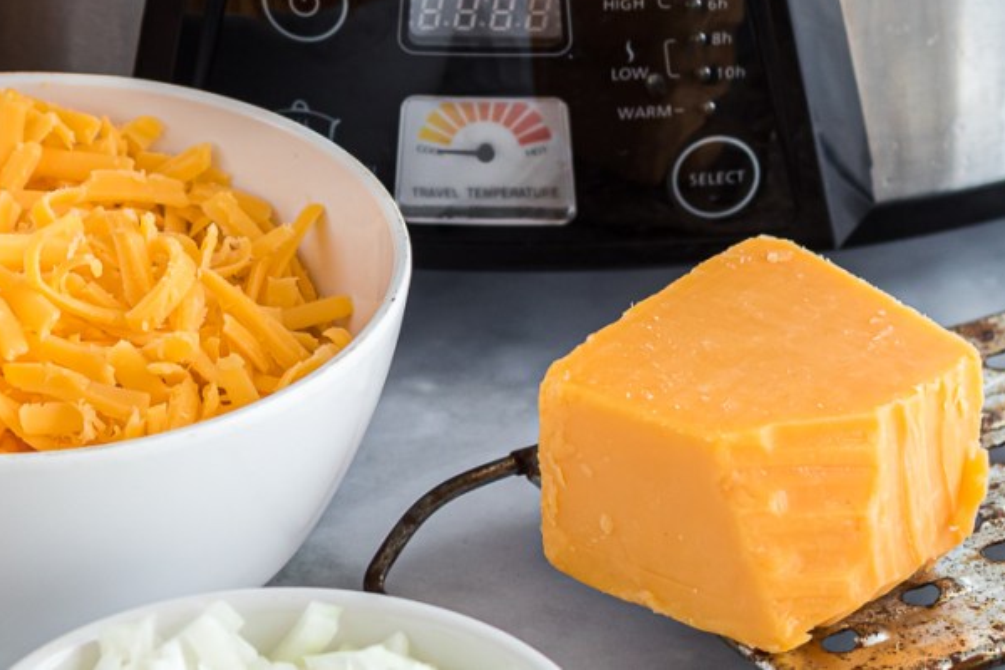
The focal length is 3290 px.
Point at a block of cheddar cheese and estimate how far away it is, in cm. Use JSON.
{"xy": [762, 448], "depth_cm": 61.8}
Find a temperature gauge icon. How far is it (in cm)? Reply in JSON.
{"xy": [486, 161], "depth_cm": 72.3}
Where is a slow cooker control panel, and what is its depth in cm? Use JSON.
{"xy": [523, 49], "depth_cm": 71.1}
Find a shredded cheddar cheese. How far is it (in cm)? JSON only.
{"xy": [5, 292], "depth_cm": 65.8}
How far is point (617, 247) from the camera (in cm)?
72.9
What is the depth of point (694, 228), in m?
0.728
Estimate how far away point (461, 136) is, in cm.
72.1
